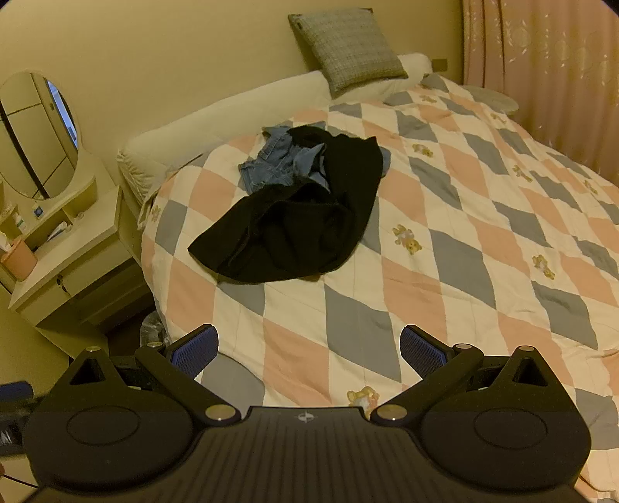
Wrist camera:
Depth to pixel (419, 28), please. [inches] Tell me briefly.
The image puts pixel (419, 28) at a depth of 43 in.
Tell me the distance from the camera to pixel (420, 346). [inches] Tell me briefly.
The camera depth at pixel (420, 346) is 4 in.
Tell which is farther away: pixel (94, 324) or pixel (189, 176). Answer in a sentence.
Of pixel (94, 324) and pixel (189, 176), the camera is farther from pixel (94, 324).
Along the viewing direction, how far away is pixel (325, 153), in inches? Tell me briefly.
The range from the camera to pixel (325, 153) is 24 in.
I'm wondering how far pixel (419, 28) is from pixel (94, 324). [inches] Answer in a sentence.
Taking depth into account, pixel (94, 324) and pixel (419, 28) are 90 in apart.
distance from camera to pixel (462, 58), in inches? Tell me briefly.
Pixel (462, 58) sits 52 in from the camera.
